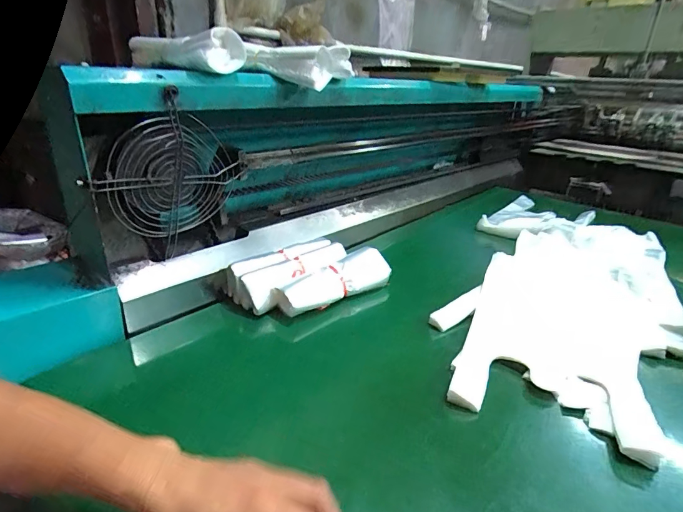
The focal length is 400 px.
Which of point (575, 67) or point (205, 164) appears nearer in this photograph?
point (205, 164)

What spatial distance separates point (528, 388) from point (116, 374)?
55.0cm

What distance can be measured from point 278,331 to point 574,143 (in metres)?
1.40

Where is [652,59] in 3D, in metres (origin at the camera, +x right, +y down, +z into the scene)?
(0.914, -0.580, 1.178)

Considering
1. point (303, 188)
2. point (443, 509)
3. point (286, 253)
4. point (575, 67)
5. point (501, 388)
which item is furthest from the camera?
point (575, 67)

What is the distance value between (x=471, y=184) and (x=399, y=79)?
463 mm

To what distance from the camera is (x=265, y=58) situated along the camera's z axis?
0.58 meters

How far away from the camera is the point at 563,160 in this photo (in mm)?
1280

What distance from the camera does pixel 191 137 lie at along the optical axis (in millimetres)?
524

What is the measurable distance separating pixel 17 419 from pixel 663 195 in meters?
1.53

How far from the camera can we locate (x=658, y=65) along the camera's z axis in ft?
3.95

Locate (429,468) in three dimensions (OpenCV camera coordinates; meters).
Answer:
(0.086, 0.209, 0.394)

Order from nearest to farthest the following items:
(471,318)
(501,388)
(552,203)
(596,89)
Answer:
(501,388), (471,318), (552,203), (596,89)

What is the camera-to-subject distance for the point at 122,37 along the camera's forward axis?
1.24 m

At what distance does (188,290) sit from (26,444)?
360 mm

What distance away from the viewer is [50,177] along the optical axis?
171.4 cm

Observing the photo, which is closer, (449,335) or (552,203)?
(449,335)

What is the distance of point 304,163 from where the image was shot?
72.9cm

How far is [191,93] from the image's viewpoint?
493 mm

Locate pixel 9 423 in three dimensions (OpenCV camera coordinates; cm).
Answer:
(-23.4, 11.8, 28.2)

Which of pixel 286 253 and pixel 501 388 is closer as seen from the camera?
pixel 501 388

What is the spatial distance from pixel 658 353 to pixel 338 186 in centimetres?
63.0

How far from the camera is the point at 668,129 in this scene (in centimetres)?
155.9
